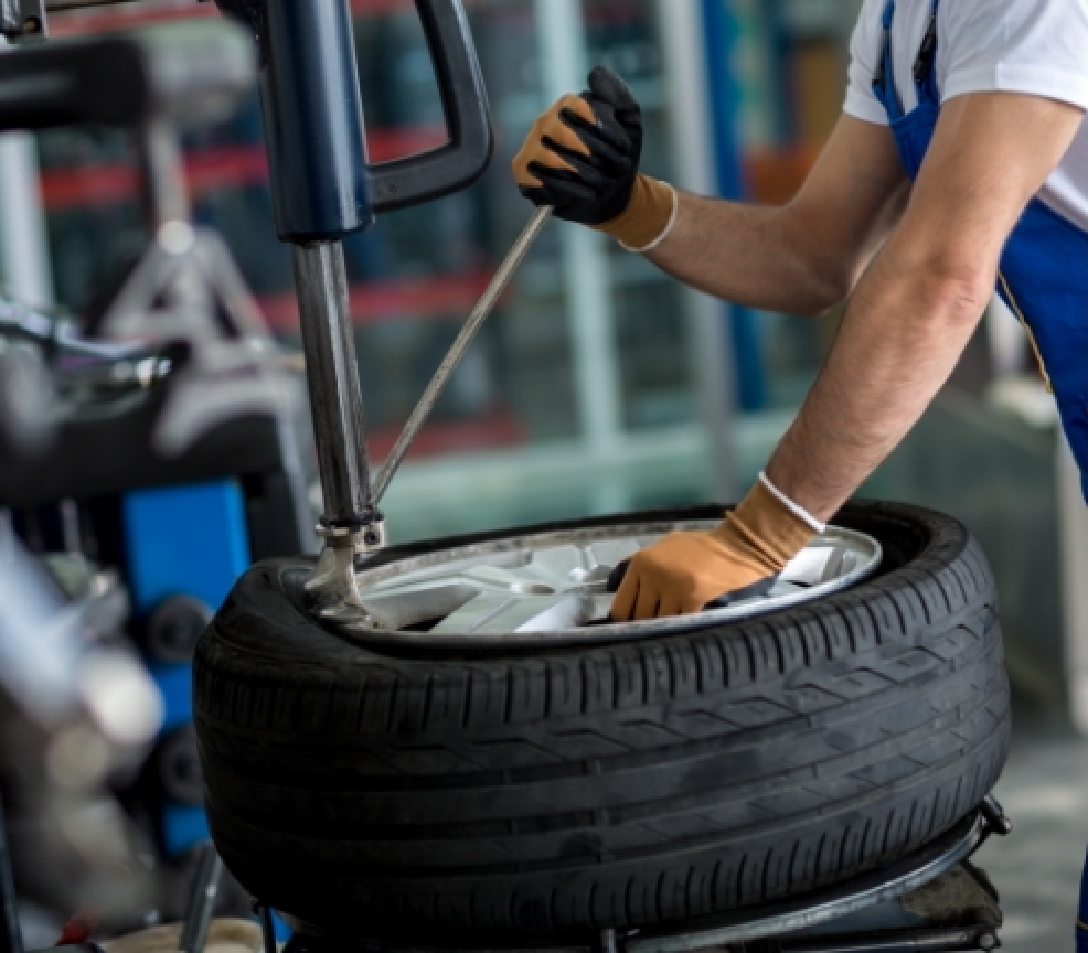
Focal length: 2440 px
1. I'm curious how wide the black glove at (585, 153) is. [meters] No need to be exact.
0.1 m
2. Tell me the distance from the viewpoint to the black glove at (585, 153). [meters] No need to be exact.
2.1 m
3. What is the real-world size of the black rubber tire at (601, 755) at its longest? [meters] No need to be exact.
0.6 m
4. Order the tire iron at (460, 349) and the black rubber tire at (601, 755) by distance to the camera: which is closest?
The black rubber tire
